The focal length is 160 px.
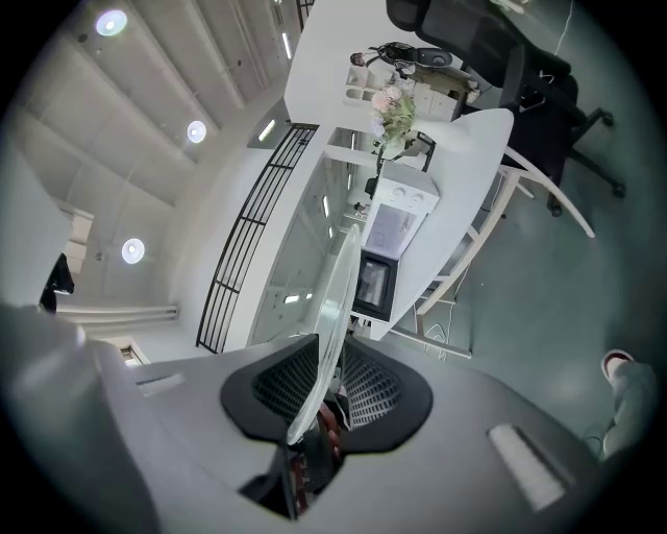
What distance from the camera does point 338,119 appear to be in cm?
270.5

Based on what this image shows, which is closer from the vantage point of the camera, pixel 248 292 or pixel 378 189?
pixel 378 189

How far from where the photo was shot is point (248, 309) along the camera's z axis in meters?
2.73

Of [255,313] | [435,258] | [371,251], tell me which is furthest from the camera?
[255,313]

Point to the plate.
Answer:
[331, 308]

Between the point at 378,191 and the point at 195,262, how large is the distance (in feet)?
13.47

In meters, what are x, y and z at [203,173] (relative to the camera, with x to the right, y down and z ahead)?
(-3.439, -2.343, 3.121)

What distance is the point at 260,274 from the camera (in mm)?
2806

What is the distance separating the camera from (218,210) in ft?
10.17

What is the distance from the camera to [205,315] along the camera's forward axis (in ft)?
9.28

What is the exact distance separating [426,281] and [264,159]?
4.38 m

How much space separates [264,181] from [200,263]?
2.37 m

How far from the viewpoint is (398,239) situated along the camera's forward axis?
2.626ft

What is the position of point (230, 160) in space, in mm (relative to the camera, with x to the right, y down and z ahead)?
(-2695, -2673, 3254)

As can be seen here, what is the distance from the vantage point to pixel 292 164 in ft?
10.91

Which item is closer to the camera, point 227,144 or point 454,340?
point 454,340

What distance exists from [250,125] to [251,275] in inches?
166.25

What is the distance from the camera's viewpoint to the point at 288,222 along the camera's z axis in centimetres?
293.4
